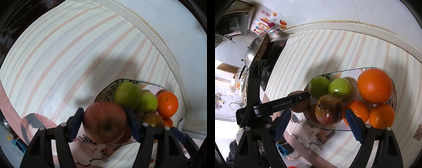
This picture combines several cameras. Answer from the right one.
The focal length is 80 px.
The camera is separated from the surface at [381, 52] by 0.180 m.
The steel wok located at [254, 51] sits 0.354 m from the camera.
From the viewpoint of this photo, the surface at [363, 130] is 0.064 m away.
